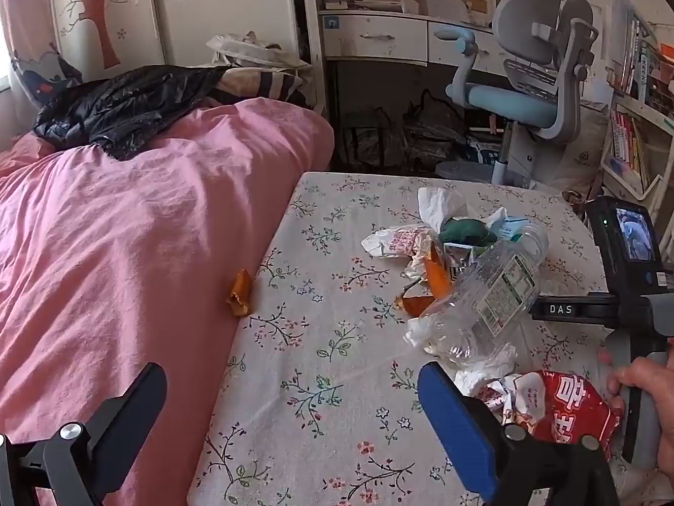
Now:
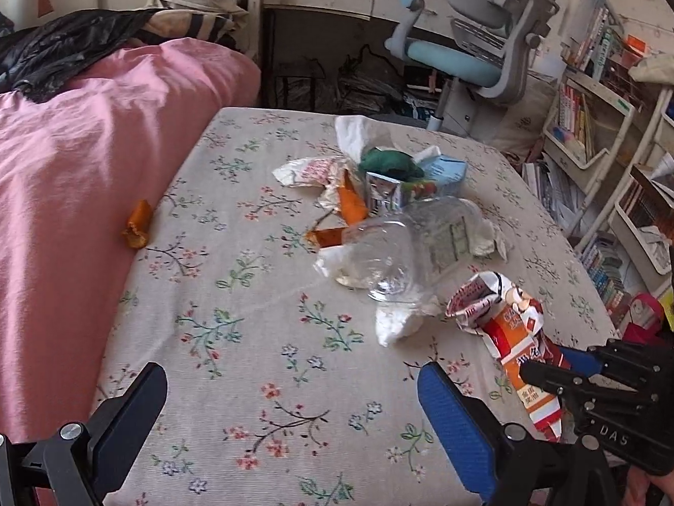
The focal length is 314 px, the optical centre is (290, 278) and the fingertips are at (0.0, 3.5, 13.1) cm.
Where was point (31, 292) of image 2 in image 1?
[143, 356]
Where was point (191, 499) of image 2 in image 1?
out of view
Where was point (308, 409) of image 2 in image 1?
[397, 462]
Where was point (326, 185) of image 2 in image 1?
[412, 256]
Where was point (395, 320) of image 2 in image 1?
[472, 385]
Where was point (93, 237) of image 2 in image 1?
[199, 306]
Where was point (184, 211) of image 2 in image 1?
[282, 282]
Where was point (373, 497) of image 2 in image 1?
out of view
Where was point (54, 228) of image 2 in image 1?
[161, 296]
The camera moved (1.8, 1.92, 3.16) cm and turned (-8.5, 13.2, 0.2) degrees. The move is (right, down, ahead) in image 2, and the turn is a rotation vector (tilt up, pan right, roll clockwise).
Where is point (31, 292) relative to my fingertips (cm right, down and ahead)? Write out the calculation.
Same point in image 1: (143, 356)
Lens distortion: too large to triangulate
Estimated depth ~ 15.6 cm
Right of the camera ~ -17.3 cm
Down from the camera ~ 0.9 cm
From the fingertips = (right, down, depth) - fingertips = (-17.3, 0.9, 15.6) - (0.0, 3.5, 13.1) = (-17.3, -2.6, 2.5) cm
Between the fingers? no
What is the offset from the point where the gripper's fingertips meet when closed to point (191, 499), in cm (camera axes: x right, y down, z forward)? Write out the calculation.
Same point in image 1: out of view, so can't triangulate
Estimated depth ~ 13.1 cm
Right of the camera ~ -5.3 cm
Down from the camera ~ 11.9 cm
From the fingertips = (right, down, depth) - fingertips = (-5.3, 11.9, 13.1) - (0.0, 3.5, 13.1) = (-5.3, 8.4, 0.0) cm
Between the fingers? no
